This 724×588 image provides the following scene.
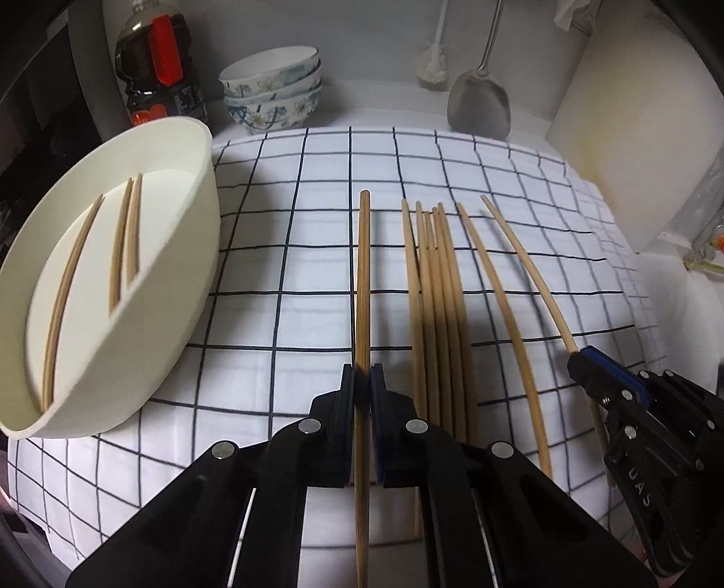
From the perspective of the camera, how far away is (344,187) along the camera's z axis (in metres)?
0.230

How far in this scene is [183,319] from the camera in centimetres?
13.1

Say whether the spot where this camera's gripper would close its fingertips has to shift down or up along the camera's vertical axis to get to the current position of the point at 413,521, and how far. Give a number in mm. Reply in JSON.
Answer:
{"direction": "down", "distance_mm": 83}

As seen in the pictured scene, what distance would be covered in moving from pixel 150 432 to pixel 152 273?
10.9cm

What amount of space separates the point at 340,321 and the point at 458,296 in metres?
0.080

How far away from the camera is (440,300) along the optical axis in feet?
0.586

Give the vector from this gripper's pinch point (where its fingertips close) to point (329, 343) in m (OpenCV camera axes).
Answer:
(-0.019, -0.011, 0.033)

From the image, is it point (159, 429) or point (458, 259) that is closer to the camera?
point (159, 429)

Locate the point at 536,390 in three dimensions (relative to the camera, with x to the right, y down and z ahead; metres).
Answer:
(0.117, 0.059, 0.153)

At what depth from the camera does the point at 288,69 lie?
0.194m

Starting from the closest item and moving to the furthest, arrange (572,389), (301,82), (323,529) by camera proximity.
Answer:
(323,529) < (572,389) < (301,82)

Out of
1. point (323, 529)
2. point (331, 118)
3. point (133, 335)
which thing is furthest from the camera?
point (331, 118)

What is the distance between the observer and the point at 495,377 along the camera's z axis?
15.7 cm

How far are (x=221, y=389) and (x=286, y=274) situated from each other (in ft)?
0.286

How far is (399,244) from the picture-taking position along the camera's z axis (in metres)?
0.203

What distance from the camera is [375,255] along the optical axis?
0.644 feet

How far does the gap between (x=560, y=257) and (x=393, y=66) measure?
32.8 centimetres

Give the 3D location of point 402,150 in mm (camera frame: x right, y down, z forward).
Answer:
(41, -156, 253)

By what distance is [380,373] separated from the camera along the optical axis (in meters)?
0.112

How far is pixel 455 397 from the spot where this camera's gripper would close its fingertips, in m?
0.061

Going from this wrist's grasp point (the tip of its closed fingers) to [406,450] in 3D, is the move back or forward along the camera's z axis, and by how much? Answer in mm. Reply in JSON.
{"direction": "back", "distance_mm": 59}

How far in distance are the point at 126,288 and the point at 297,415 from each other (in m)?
0.150

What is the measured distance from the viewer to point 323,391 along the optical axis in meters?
0.149

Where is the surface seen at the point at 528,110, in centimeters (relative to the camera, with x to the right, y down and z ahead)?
(28.6, -33.0, 32.8)

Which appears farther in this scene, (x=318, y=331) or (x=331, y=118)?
(x=331, y=118)

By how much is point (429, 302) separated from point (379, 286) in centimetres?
3.5

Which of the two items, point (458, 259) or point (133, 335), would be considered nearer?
point (133, 335)
